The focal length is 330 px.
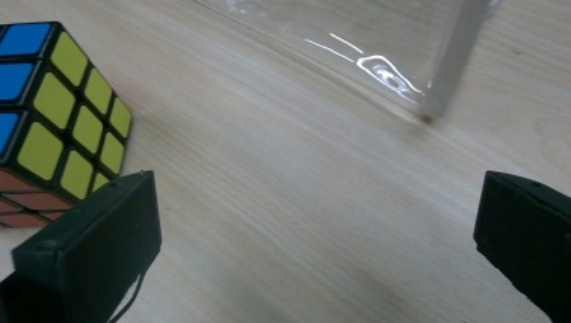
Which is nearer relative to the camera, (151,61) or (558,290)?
(558,290)

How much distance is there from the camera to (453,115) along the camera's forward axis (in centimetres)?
16.0

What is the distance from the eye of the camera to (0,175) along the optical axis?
94mm

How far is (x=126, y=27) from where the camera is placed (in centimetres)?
19.7

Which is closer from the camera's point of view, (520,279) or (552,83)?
(520,279)

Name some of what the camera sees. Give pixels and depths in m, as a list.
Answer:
- cube (37, 121): 0.100 m

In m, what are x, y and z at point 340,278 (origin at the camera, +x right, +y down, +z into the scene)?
(0.021, 0.045, 0.126)

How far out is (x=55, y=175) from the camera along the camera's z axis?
107 millimetres

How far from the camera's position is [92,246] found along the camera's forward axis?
0.06 meters

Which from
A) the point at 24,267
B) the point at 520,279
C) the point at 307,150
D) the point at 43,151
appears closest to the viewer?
the point at 24,267

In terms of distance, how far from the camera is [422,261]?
5.03 inches

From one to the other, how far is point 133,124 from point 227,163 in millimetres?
54

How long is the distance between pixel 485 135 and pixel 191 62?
0.511 feet

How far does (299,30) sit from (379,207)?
0.11 meters

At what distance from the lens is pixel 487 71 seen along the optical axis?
172 mm

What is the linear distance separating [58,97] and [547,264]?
0.472 ft

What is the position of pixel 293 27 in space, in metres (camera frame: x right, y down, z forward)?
(0.005, -0.079, 0.192)

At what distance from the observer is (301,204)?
140 millimetres
